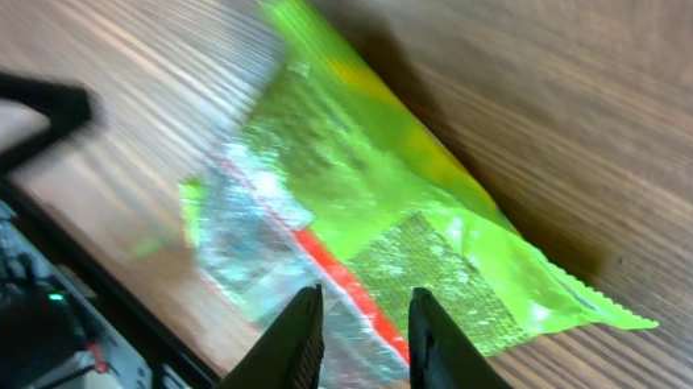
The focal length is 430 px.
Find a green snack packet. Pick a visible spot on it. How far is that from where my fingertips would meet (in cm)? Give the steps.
Where the fingertips would meet: at (363, 307), depth ~ 9.5 cm
Green snack packet: at (402, 228), depth ~ 14.0 cm
Forward = object depth - fingertip depth = 14.0 - 9.5 = 4.5 cm
Right of the fingertips ~ 1.3 cm
Down from the fingertips ~ -0.9 cm
Straight-line distance = sqrt(forward**2 + right**2 + down**2) = sqrt(4.5**2 + 1.3**2 + (-0.9)**2) = 4.8 cm
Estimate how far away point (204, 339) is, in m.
0.296
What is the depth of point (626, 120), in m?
0.119
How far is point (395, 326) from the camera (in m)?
0.152
